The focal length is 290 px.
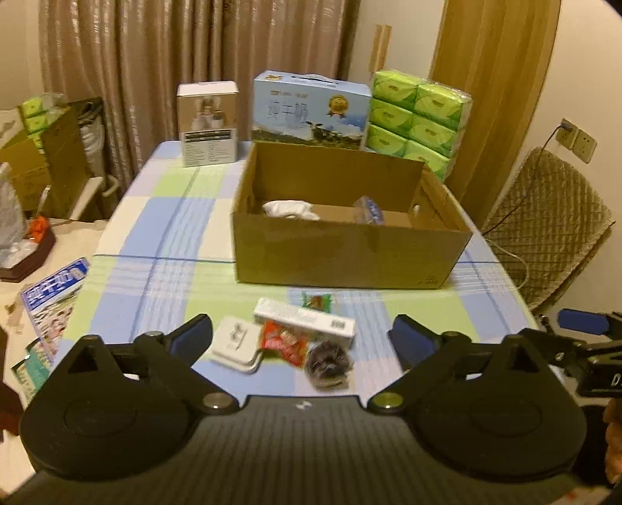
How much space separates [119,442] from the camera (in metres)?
0.039

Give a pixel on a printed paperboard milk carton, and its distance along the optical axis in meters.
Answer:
(309, 111), 0.636 meters

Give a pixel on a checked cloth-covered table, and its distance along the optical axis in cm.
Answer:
[163,233], 48.5 cm

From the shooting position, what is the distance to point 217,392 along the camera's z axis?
0.207 feet

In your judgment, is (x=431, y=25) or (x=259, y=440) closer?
(x=259, y=440)

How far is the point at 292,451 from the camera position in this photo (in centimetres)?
4.5

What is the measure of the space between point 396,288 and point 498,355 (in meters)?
0.398

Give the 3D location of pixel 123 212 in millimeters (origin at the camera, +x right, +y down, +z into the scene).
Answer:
(-368, -71, 511)

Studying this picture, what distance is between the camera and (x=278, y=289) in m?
0.433

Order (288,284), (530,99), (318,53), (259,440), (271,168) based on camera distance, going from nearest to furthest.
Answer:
1. (259,440)
2. (288,284)
3. (271,168)
4. (530,99)
5. (318,53)

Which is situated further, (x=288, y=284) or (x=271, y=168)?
(x=271, y=168)

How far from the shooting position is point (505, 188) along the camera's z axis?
0.953 m

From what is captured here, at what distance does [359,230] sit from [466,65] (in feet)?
2.389

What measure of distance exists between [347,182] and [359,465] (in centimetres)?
54.7

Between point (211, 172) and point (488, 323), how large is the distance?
0.660 metres

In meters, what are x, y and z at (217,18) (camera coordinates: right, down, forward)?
(-0.424, -1.129, 1.053)

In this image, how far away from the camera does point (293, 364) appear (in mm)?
339

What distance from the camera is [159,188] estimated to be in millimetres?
581

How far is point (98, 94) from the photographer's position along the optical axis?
1166 millimetres
